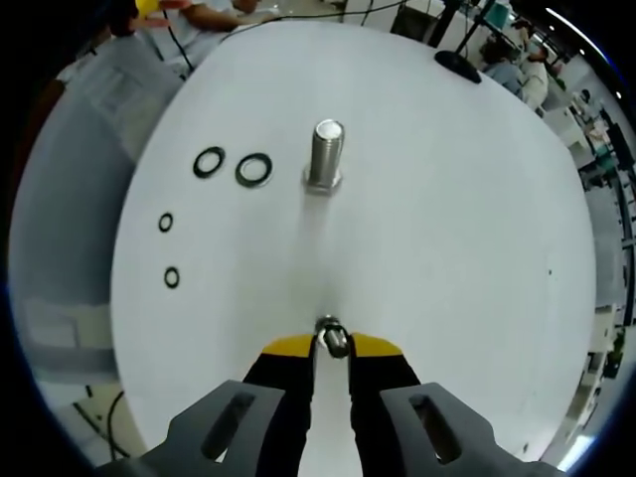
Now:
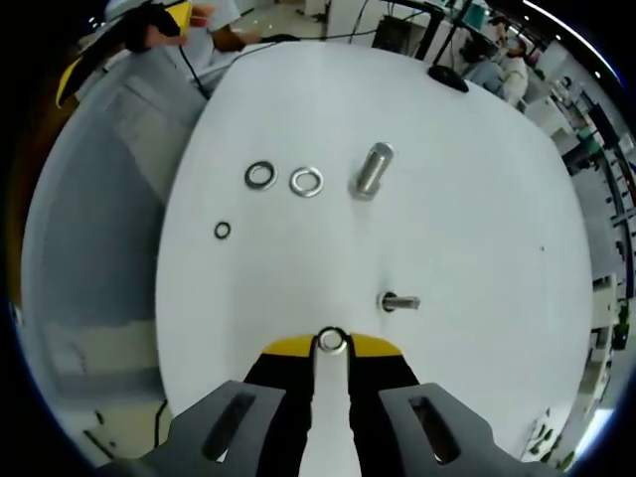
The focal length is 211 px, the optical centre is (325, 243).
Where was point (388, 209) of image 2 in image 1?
[350, 208]
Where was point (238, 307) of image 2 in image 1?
[171, 307]
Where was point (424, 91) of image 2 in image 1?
[427, 79]
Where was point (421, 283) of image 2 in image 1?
[383, 307]
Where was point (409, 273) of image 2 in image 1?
[368, 293]
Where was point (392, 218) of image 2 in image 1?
[354, 220]
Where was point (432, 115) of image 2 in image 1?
[431, 102]
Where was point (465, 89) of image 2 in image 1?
[477, 80]
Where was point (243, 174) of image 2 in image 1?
[193, 161]
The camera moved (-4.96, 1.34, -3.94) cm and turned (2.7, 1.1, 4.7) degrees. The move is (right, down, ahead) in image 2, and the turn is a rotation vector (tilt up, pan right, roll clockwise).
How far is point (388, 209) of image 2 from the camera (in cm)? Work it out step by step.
Same point in image 1: (350, 208)
Lens distortion: small
Corrected for the turn = (350, 208) rotated by (-2.7, -1.1, -4.7) degrees = (343, 216)
Parallax in x = 343 − 388 = -45 px
Pixels from centre = 343 − 325 = 18 px
Depth = (focal length × move right − pixels from centre × move ahead) / parallax = (211 × (-4.96) − 18 × (-3.94)) / (-45) = (-1046.56 − (-70.92)) / (-45) = -975.64 / (-45) = 21.7 cm
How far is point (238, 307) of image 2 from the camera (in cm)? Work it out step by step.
Same point in image 1: (171, 307)
Lens distortion: too large to triangulate
Estimated depth ≈ 17.3 cm
